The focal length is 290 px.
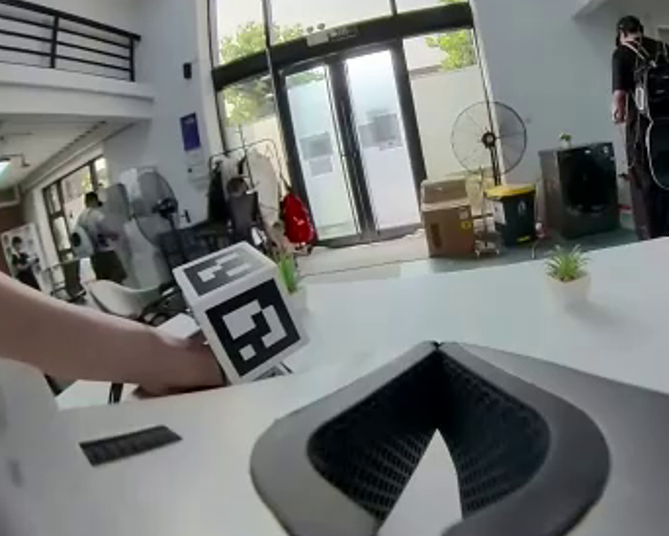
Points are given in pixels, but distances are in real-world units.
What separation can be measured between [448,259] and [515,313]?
2.302 m

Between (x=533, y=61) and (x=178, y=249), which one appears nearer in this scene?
(x=533, y=61)

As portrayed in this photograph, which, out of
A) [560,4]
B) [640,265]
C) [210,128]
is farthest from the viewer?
[210,128]

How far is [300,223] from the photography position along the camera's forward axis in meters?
3.469

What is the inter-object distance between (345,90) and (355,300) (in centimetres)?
326.5

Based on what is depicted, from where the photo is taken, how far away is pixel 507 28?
2032 mm

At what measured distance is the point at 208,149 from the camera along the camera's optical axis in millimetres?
3517

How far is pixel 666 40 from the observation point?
1.288 metres

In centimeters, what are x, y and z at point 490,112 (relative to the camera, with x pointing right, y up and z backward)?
(155.0, 161.0, -247.9)

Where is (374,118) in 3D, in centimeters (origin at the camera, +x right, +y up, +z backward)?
(38.5, 171.5, -314.3)

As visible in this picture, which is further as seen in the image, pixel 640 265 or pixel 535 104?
pixel 535 104

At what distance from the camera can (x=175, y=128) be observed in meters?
3.566

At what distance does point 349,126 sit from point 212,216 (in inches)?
74.41

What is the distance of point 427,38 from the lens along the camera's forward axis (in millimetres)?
2578

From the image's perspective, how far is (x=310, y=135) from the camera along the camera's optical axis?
3477mm

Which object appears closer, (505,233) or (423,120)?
(505,233)

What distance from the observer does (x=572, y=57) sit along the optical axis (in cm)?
185.9

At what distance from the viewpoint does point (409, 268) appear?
8.634ft

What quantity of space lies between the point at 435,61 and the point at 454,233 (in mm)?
2019

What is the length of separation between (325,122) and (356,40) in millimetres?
1052

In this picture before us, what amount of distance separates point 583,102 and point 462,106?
1394 mm

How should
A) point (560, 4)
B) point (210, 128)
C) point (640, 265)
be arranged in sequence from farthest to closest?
1. point (210, 128)
2. point (560, 4)
3. point (640, 265)

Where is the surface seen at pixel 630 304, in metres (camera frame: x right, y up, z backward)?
(0.396, -0.078, -0.282)
